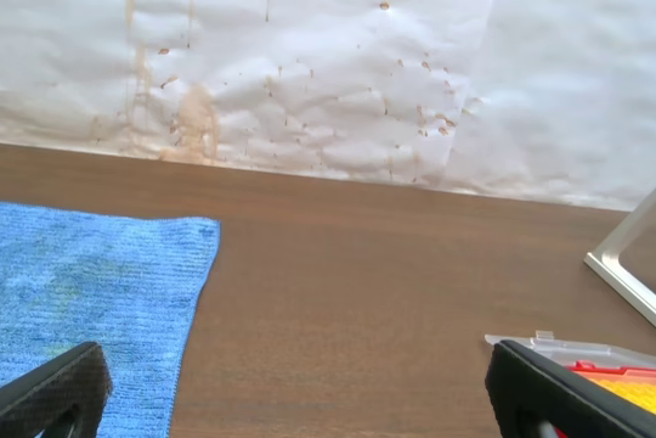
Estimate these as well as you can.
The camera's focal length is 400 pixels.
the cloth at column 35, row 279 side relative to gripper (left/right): Left.
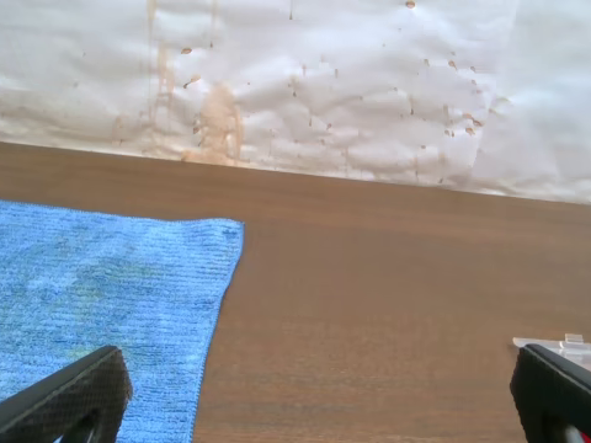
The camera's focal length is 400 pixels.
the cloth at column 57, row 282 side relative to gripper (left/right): Left.
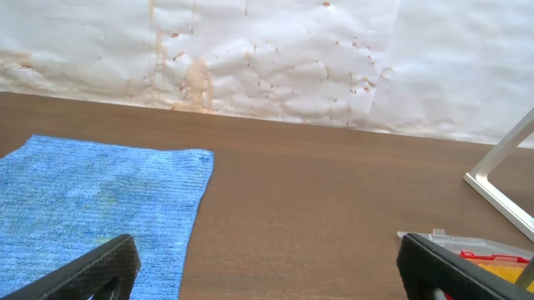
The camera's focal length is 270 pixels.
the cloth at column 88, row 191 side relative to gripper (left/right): Left.
